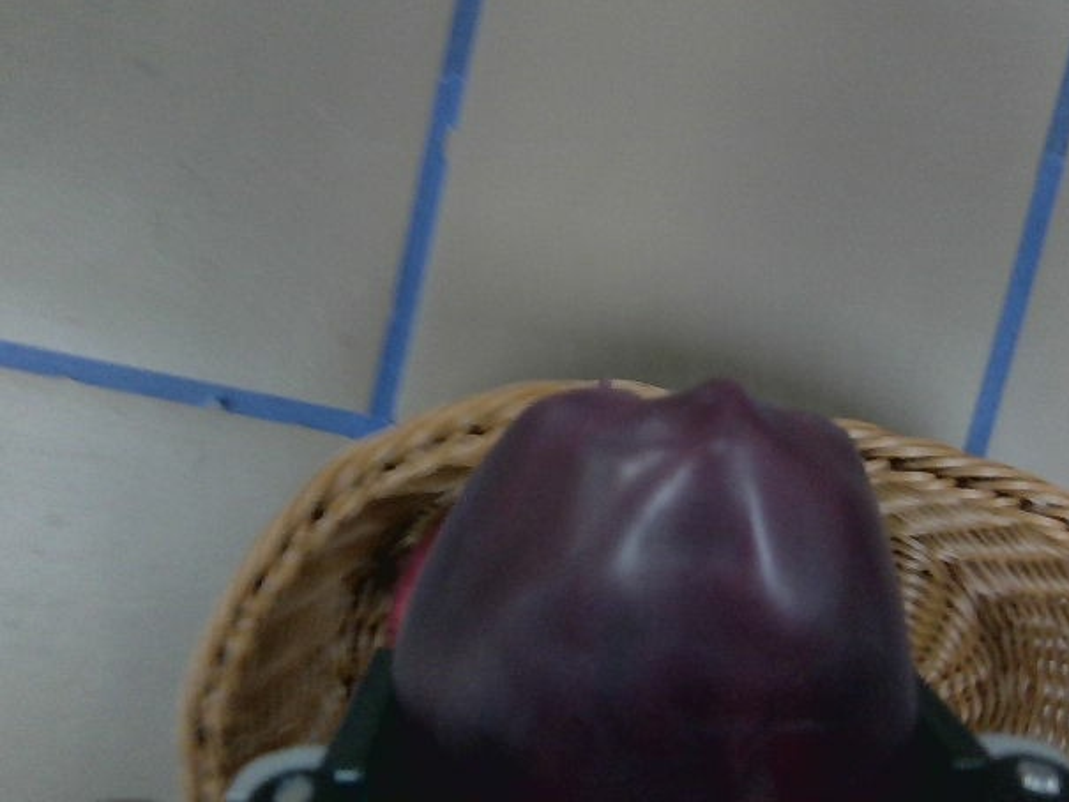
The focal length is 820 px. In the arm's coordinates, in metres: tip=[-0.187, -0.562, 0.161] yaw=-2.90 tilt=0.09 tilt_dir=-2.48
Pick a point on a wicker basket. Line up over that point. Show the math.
Wicker basket: pixel (1015, 573)
Going straight down, the gripper lands at: (630, 675)
Error right in the image ≈ 0.163 m
Error up in the image ≈ -0.027 m, after correcting for the viewing angle (in raw pixels, the point is above the landing spot)
Image right, in the arm's axes = (cos(yaw), sin(yaw)) = (cos(-2.90), sin(-2.90)) = (-0.971, -0.239)
Image up, in the arm's axes = (-sin(yaw), cos(yaw)) = (0.239, -0.971)
Move = error right × image right + error up × image up = 0.163 × (-0.971, -0.239) + (-0.027) × (0.239, -0.971) = (-0.165, -0.013) m
New position = tip + move = (-0.187, -0.562) + (-0.165, -0.013) = (-0.352, -0.575) m
Length of the move = √((-0.165)² + (-0.013)²) = 0.166 m
Lined up to begin with (within 0.02 m)? 0.166 ≥ 0.02, so no
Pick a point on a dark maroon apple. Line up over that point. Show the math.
Dark maroon apple: pixel (654, 615)
Going straight down, the gripper lands at: (630, 675)
Error right in the image ≈ 0.002 m
Error up in the image ≈ 0.019 m
Image right, in the arm's axes = (cos(yaw), sin(yaw)) = (cos(-2.90), sin(-2.90)) = (-0.971, -0.239)
Image up, in the arm's axes = (-sin(yaw), cos(yaw)) = (0.239, -0.971)
Move = error right × image right + error up × image up = 0.002 × (-0.971, -0.239) + 0.019 × (0.239, -0.971) = (0.003, -0.019) m
New position = tip + move = (-0.187, -0.562) + (0.003, -0.019) = (-0.184, -0.581) m
Length of the move = √(0.003² + (-0.019)²) = 0.019 m
Lined up to begin with (within 0.02 m)? 0.019 < 0.02, so yes
